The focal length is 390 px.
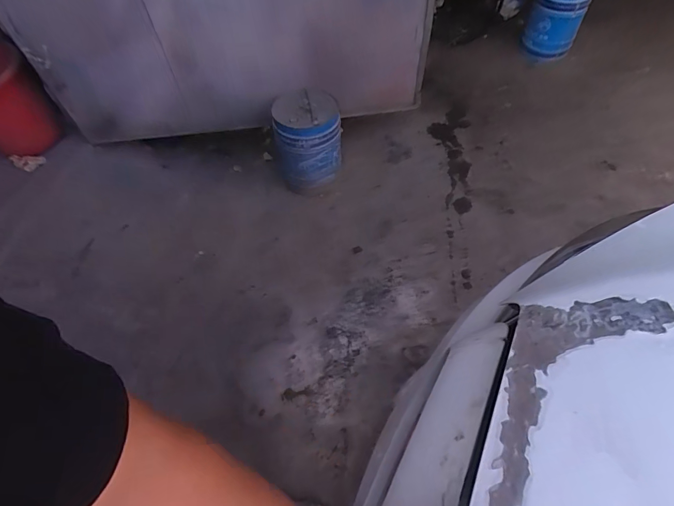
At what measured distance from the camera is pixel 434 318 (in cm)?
140.7

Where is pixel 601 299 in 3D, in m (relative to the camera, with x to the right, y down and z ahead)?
(0.309, 0.054, 0.460)

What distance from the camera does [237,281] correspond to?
149.5cm

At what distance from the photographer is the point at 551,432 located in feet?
1.219

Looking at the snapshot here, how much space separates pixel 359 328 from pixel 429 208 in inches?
24.53

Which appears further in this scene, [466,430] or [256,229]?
[256,229]

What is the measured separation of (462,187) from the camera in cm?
173.4

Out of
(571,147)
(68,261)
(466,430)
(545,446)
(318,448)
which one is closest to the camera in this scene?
(545,446)

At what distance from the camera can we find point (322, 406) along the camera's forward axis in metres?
1.242

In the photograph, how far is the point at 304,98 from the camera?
1.486m

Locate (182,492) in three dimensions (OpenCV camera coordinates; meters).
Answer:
(-0.111, 0.172, 0.284)

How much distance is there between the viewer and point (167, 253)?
4.915ft

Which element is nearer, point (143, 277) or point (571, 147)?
point (143, 277)

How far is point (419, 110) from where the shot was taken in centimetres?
189.2

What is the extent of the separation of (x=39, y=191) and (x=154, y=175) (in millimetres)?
459

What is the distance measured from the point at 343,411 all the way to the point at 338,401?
35 millimetres

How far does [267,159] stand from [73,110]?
2.610 feet

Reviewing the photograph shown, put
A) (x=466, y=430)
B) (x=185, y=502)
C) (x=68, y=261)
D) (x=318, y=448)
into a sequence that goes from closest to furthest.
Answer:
(x=185, y=502) < (x=466, y=430) < (x=318, y=448) < (x=68, y=261)

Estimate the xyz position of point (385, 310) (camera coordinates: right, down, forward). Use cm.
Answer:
(17.7, 20.8, 142.8)

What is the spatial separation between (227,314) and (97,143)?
98.5 centimetres

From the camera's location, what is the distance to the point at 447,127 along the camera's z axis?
190.1 cm

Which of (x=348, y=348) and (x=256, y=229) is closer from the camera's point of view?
(x=348, y=348)

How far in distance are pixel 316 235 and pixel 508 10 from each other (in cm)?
182.6
